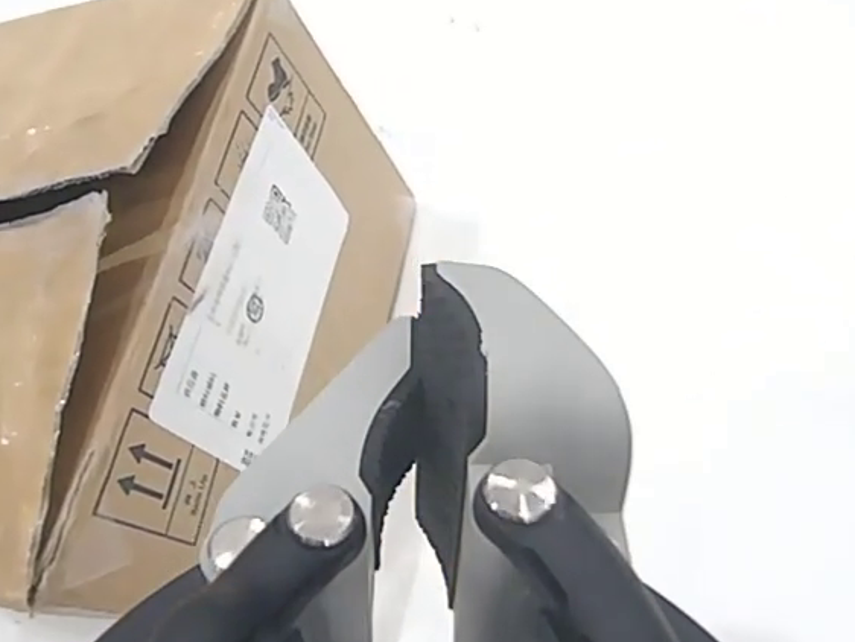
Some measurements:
1. Which one is closer up, the white label located at [233, 370] or the box located at [84, 248]?
box
2. Please tell me how long the white label located at [233, 370] is. [centimeters] Roughly is fine. Just the number.
13
